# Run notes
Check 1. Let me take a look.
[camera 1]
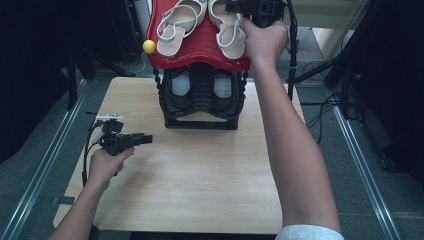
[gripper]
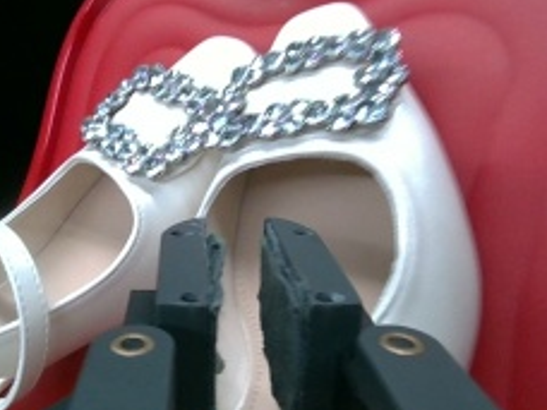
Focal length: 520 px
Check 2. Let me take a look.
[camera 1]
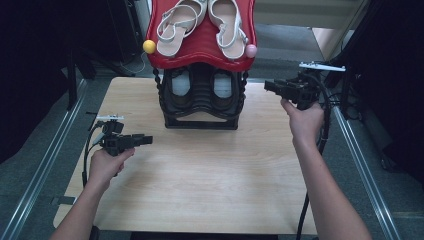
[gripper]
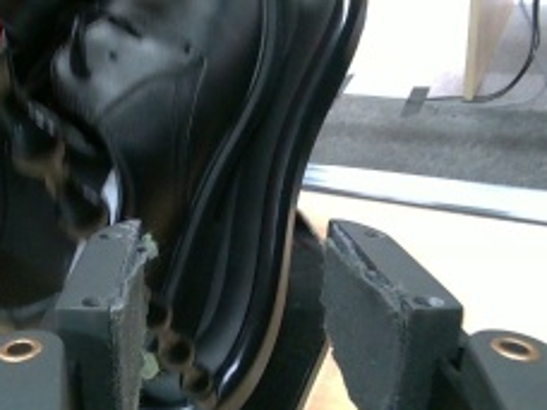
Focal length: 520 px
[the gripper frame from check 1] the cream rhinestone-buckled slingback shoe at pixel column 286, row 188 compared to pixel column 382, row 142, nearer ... pixel column 382, row 142
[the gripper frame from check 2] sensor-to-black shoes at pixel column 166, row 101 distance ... 23 cm
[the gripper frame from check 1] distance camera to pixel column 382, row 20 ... 20 cm
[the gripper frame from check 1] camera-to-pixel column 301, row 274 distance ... 9 cm
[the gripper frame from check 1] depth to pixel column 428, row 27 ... 19 cm
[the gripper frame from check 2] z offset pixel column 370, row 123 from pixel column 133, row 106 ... 138 cm
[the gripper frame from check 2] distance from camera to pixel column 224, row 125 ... 26 cm
